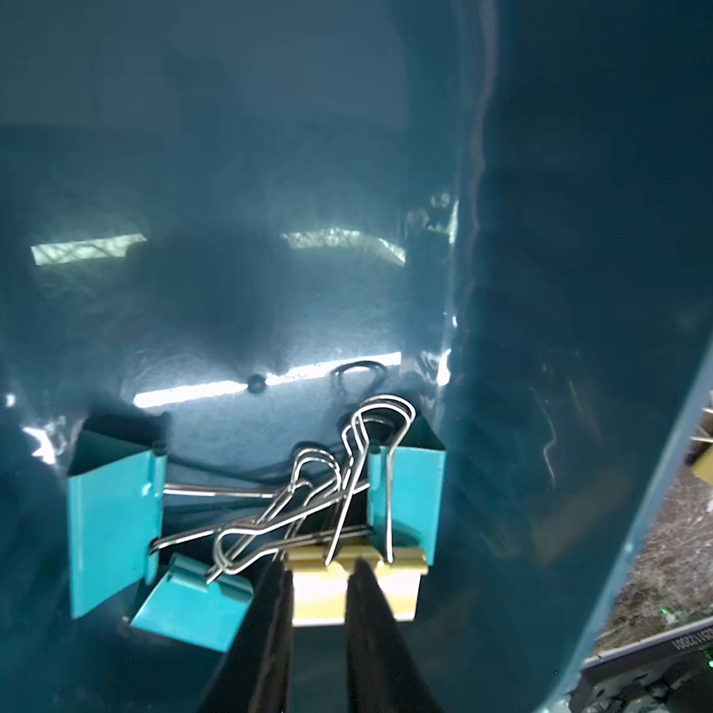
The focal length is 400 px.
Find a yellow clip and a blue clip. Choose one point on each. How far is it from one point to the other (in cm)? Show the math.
Yellow clip: at (318, 583), depth ≈ 13.4 cm
Blue clip: at (195, 612), depth ≈ 13.6 cm
Gap in the image plane ≈ 4.3 cm
Depth gap = 13.6 - 13.4 = 0.2 cm
Total distance = sqrt(gap in the image plane^2 + depth gap^2) = sqrt(4.3^2 + 0.2^2) = 4.3 cm
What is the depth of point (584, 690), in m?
0.303
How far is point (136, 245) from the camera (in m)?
0.100
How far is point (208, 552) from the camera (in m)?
0.141
